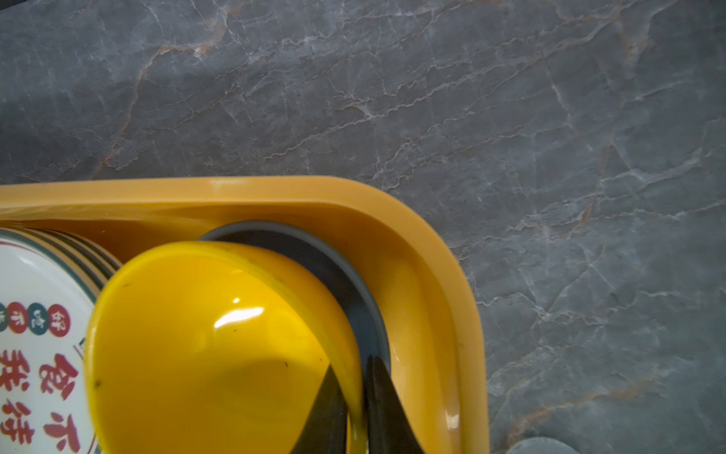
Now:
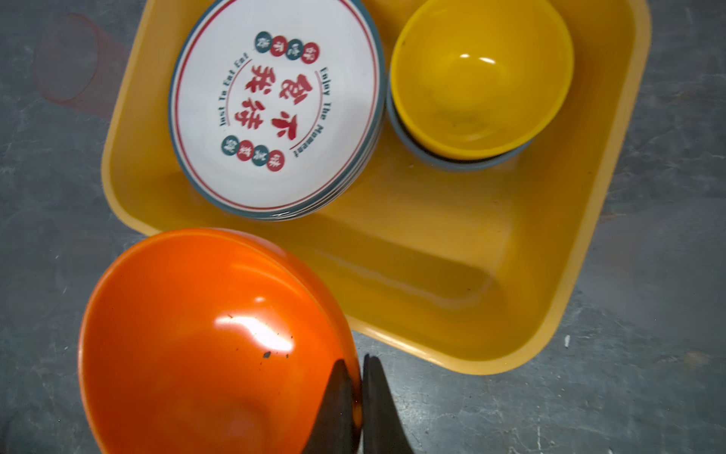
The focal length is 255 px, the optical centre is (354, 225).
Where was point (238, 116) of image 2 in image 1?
[4, 428]
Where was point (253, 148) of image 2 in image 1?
out of view
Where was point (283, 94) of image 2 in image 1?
[45, 387]
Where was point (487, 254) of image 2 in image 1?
out of view
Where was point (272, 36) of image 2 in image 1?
[5, 305]
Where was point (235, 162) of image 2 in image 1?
out of view
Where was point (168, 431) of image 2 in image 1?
out of view
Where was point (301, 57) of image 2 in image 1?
[49, 328]
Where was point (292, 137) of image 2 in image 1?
[76, 449]
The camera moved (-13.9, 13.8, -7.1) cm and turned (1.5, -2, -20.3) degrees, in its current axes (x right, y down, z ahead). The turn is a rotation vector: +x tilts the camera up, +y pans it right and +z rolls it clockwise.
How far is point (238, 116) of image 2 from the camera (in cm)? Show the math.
Match in image 1: (4, 428)
Lens distortion: small, but non-square pixels can throw off triangulation
Estimated depth ≈ 23.9 cm
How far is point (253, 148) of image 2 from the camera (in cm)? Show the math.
Match in image 1: out of view, so can't triangulate
Estimated depth ≈ 23.4 cm
